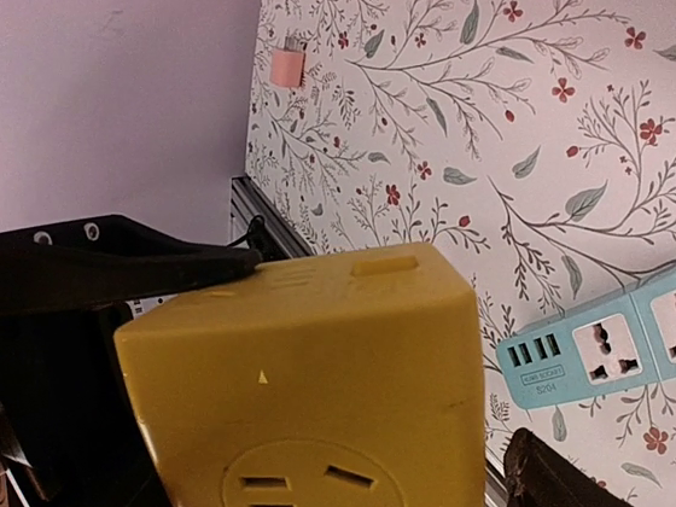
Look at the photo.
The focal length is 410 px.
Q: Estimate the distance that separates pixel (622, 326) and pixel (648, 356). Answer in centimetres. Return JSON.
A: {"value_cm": 2.1}
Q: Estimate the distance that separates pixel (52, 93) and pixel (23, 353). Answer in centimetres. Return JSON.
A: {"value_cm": 54.5}
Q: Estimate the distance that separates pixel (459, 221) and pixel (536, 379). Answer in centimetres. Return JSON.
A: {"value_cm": 12.8}
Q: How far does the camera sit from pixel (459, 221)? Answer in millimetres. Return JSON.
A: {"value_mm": 294}
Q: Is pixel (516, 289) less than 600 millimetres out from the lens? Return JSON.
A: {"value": true}
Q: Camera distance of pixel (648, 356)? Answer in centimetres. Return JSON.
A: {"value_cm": 15.7}
